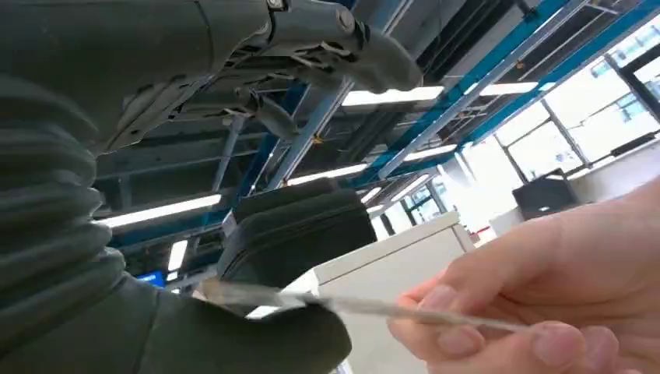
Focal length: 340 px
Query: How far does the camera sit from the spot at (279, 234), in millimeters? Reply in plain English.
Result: The camera is separated from the spot at (279, 234) by 459 mm.
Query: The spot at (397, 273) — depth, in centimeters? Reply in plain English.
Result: Seen from the camera, the spot at (397, 273) lies at a depth of 34.1 cm.
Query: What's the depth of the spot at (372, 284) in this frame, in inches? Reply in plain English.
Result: In this image, the depth of the spot at (372, 284) is roughly 12.7 in.
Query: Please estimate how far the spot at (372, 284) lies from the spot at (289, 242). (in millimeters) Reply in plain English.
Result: The actual distance between the spot at (372, 284) and the spot at (289, 242) is close to 170 mm.
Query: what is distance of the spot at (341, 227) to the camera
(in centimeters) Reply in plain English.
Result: The spot at (341, 227) sits 49.2 cm from the camera.
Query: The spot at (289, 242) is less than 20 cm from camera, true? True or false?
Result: False
